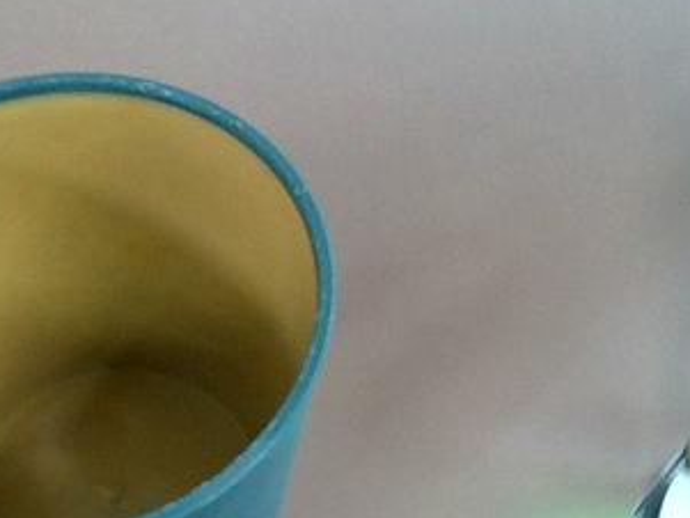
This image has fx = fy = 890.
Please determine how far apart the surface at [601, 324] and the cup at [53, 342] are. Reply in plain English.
My estimate is 832 millimetres.
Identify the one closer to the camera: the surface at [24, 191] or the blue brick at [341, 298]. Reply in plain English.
I'd need a view that shows the blue brick, and this one doesn't.
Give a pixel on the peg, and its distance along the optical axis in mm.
I can't answer that: there isn't a peg in the photo.
